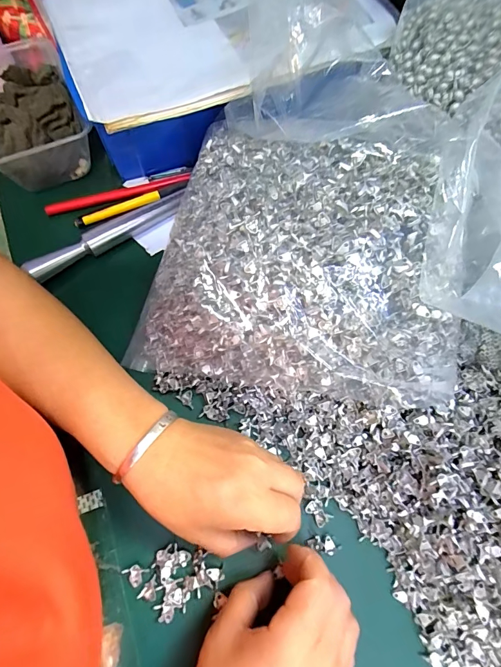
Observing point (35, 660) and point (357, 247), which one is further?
point (357, 247)

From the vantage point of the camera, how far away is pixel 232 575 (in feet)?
0.877

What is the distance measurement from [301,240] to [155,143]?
0.733 ft

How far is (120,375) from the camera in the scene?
257 mm

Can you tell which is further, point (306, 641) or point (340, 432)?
point (340, 432)

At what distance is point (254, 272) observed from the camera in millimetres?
270

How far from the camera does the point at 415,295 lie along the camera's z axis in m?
0.248

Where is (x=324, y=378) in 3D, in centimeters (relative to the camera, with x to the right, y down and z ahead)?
(5.5, 3.3, 27.1)

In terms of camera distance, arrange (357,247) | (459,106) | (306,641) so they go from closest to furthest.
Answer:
(306,641), (357,247), (459,106)

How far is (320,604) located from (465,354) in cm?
22.6

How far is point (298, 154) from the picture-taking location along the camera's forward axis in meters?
0.289

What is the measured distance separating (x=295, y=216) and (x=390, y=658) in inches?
12.54

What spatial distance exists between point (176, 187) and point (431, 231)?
0.857ft

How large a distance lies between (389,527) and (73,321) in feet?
0.920

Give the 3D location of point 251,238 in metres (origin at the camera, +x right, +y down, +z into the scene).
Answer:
(0.001, -0.071, 0.275)

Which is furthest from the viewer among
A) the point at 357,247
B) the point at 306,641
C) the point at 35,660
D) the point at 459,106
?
the point at 459,106

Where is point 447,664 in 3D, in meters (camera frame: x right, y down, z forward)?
(0.131, 0.221, 0.246)

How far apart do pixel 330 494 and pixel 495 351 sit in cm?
18.2

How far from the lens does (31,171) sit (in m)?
0.378

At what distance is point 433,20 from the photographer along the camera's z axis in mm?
282

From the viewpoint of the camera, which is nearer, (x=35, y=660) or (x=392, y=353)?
(x=35, y=660)

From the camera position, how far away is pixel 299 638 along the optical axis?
19.6cm

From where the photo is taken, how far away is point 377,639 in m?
0.260
